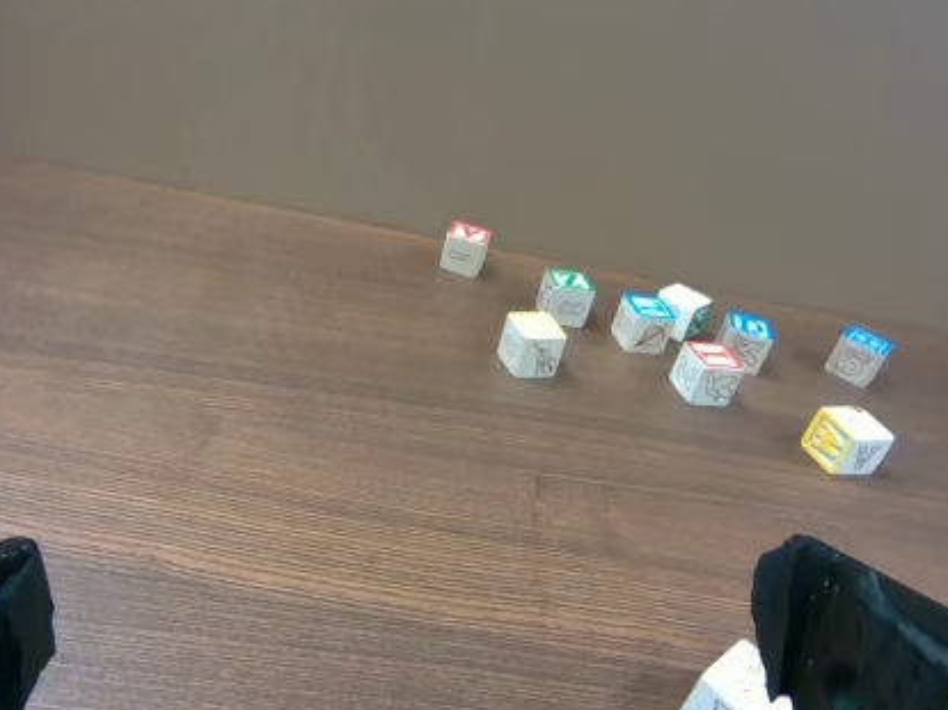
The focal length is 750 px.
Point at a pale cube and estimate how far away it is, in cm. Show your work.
Position in the image: (534, 337)
Opposite edges: (500, 344), (564, 344)
Apparent span = 564 - 500 = 64 px
Real span: about 4.0 cm
Distance = focal length * real span / apparent span = 750 * 4.0 / 64 = 46.9 cm
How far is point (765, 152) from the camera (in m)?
0.586
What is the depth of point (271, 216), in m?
0.608
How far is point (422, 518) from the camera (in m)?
0.344
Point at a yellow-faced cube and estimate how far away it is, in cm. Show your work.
Position in the image: (843, 440)
Opposite edges: (829, 470), (865, 411)
Apparent span = sqrt((865 - 829)^2 + (470 - 411)^2) = 69 px
Real span: about 4.1 cm
Distance = focal length * real span / apparent span = 750 * 4.1 / 69 = 44.6 cm
